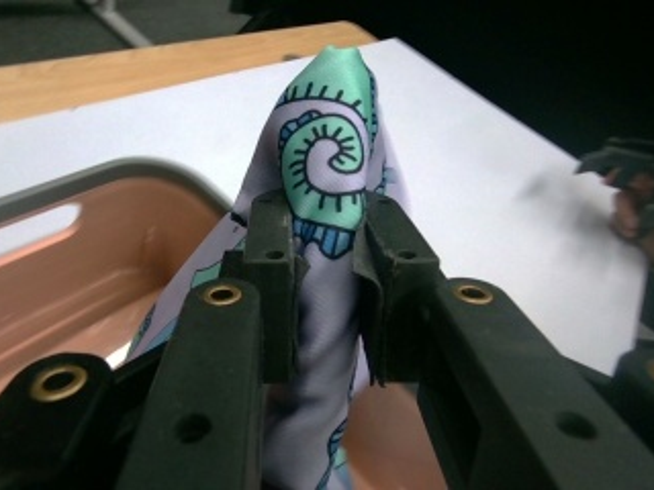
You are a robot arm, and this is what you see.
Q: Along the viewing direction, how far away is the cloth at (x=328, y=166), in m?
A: Approximately 0.099 metres.
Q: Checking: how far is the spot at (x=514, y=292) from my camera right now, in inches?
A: That's 17.4 inches.
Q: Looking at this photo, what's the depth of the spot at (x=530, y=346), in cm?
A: Looks like 6.6 centimetres.
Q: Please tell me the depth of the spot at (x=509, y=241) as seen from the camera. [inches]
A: Somewhere near 19.7 inches.
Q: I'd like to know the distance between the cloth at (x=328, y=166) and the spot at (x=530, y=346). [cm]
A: roughly 5.5 centimetres
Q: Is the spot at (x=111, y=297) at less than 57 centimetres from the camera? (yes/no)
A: Yes.
